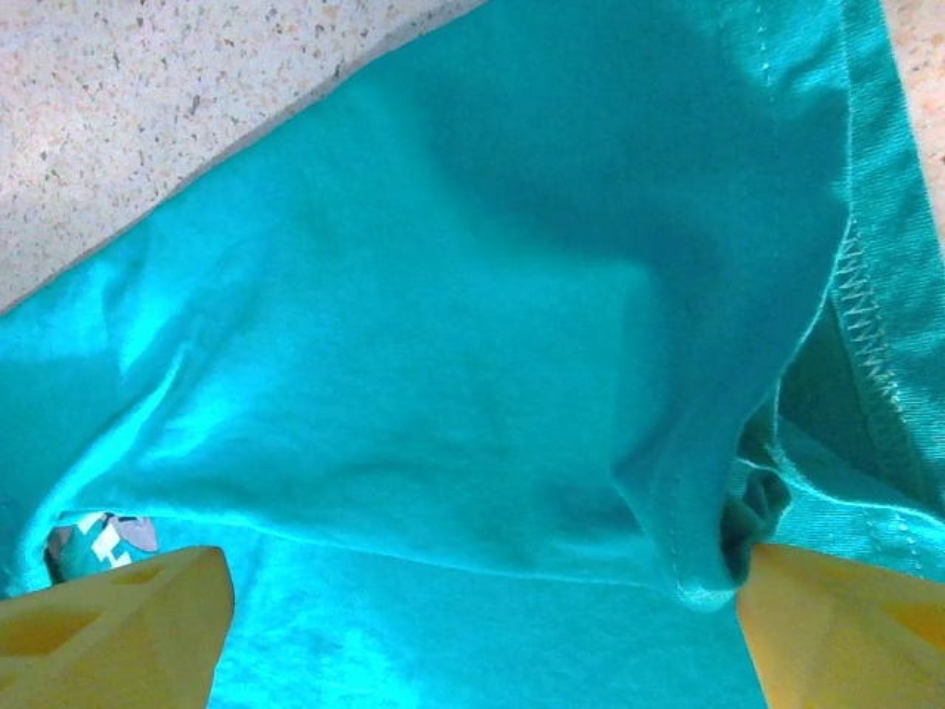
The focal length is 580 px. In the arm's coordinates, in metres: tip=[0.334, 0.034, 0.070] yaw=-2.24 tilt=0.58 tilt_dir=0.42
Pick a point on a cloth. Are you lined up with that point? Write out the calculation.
Cloth: pixel (488, 358)
Going straight down, the gripper lands at: (603, 455)
Gap right in the picture ≈ -0.033 m
Gap up in the picture ≈ 0.021 m
Picture right, in the arm's axes = (cos(yaw), sin(yaw)) = (cos(-2.24), sin(-2.24)) = (-0.620, -0.784)
Picture up, in the arm's axes = (-sin(yaw), cos(yaw)) = (0.784, -0.620)
Move = gap right × picture right + gap up × picture up = -0.033 × (-0.620, -0.784) + 0.021 × (0.784, -0.620) = (0.037, 0.013) m
New position = tip + move = (0.334, 0.034) + (0.037, 0.013) = (0.371, 0.047) m
Length of the move = √(0.037² + 0.013²) = 0.039 m
Lined up (within 0.02 m)? 0.039 ≥ 0.02, so no
